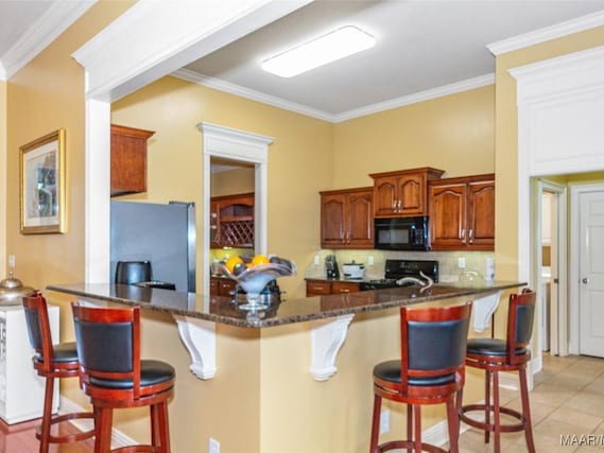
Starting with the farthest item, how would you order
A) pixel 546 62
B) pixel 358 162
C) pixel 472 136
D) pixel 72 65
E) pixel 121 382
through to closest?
pixel 358 162 > pixel 472 136 > pixel 546 62 > pixel 72 65 > pixel 121 382

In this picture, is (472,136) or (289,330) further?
(472,136)

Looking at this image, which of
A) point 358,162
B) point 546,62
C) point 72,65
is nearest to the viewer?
point 72,65

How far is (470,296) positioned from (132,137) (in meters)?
2.78

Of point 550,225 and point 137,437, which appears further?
point 550,225

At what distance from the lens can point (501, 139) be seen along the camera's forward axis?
13.9ft

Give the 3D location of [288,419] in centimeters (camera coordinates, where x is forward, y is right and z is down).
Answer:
(194, -6, 82)

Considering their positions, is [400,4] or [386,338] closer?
[386,338]

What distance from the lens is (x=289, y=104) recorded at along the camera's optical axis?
5822 mm

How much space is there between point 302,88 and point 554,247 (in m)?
3.44

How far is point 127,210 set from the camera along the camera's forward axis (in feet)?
11.2

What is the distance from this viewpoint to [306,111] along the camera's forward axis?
20.0ft

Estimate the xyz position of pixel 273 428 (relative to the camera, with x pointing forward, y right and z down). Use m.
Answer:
(1.88, -0.12, 0.83)

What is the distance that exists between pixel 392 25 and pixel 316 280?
3215 millimetres

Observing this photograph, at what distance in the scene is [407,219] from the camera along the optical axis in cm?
529

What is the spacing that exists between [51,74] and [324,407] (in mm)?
3246

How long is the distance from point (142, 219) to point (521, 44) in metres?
3.57

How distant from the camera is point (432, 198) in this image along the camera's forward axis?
5118 mm

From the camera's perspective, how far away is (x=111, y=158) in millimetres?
3480

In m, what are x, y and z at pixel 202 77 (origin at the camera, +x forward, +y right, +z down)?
(4.83, -1.06, -1.57)

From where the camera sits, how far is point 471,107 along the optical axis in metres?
5.17

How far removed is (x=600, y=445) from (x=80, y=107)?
4.16 meters

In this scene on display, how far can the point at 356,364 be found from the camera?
2339 millimetres
